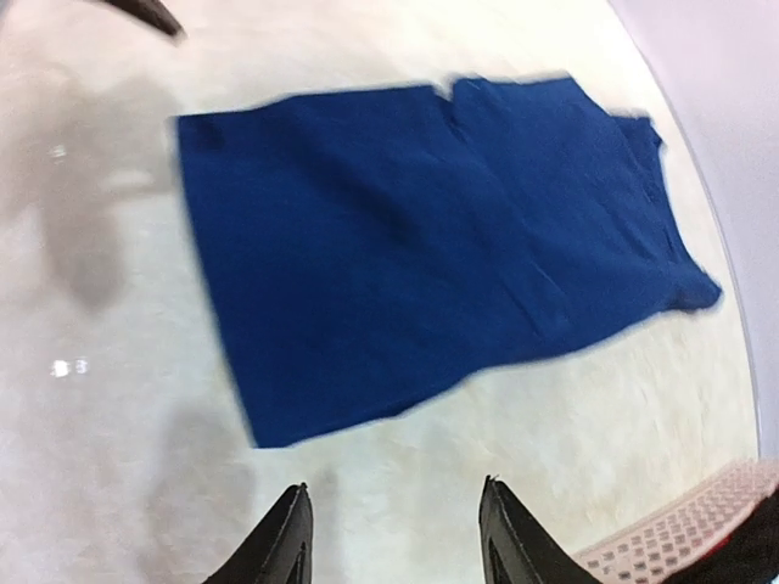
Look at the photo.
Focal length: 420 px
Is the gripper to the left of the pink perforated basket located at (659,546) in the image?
yes
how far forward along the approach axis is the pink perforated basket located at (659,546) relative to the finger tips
approx. 5 centimetres
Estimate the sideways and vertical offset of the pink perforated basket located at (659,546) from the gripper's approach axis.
19 centimetres to the right, 16 centimetres down
